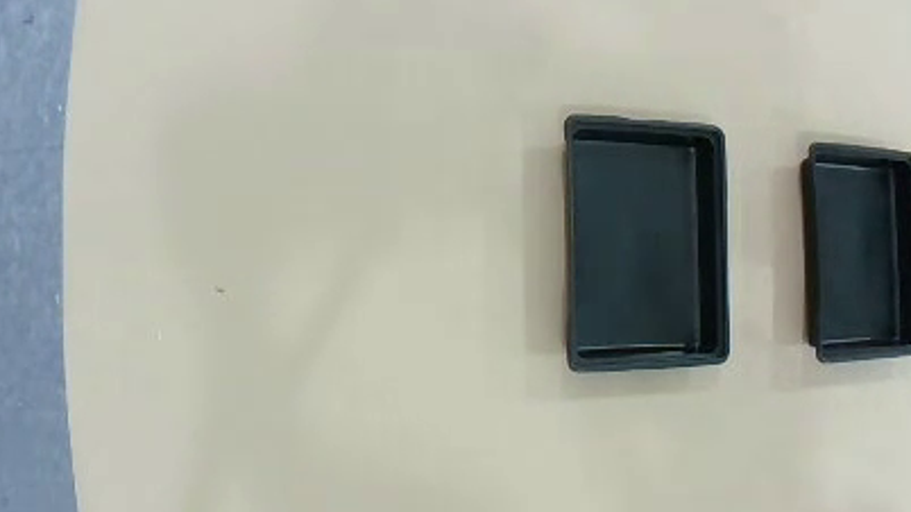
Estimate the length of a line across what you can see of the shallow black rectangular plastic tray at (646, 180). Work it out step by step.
Real span ~ 12.9 cm
Opposite edges: (568, 243), (727, 242)
Span in the image = sqrt((727 - 568)**2 + (243 - 242)**2) = 159 px
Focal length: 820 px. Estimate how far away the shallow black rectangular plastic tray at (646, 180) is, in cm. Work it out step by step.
Depth = focal length * real span / span in the image = 820 * 12.9 / 159 = 66.5 cm
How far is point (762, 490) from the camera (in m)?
0.692
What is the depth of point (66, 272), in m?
0.508
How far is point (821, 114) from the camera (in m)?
0.684
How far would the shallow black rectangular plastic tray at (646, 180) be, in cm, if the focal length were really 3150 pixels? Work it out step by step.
Depth = focal length * real span / span in the image = 3150 * 12.9 / 159 = 255.6 cm
